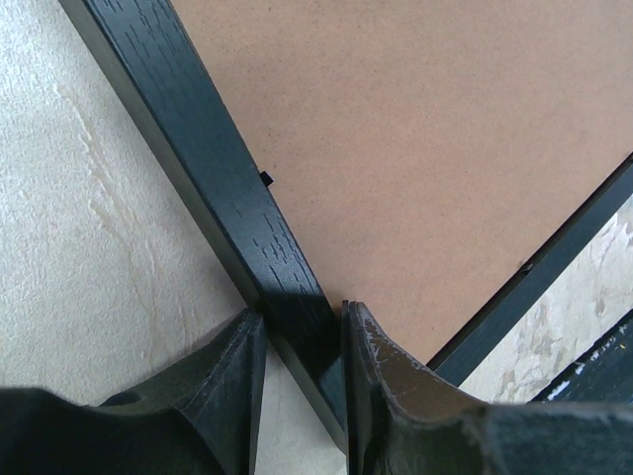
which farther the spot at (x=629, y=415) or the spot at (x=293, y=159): the spot at (x=293, y=159)
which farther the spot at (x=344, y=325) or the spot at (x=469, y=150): the spot at (x=469, y=150)
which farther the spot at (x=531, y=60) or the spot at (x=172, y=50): the spot at (x=531, y=60)
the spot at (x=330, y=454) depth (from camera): 179 millimetres
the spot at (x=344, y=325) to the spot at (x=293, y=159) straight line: 58 millimetres
